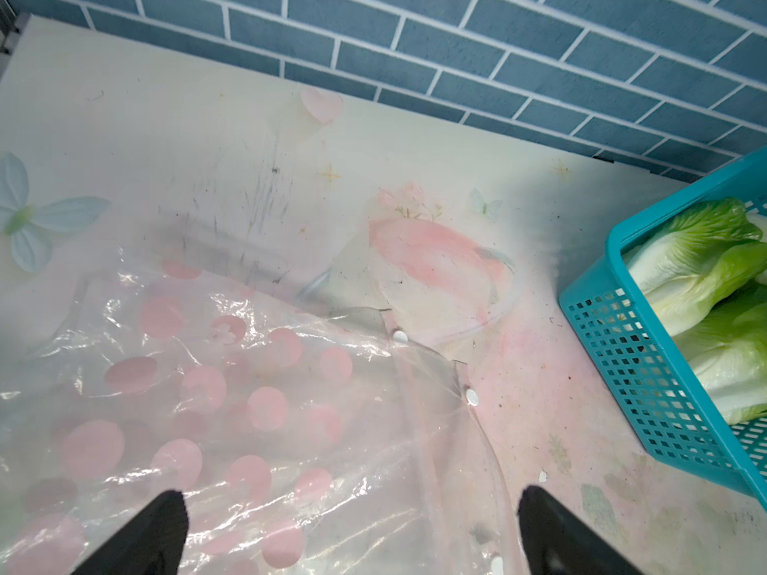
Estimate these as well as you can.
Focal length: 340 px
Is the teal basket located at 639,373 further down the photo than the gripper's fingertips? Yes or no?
no
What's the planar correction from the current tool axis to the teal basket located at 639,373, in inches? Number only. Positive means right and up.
+11.1, -4.8
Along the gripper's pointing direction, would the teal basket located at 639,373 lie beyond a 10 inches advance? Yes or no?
no
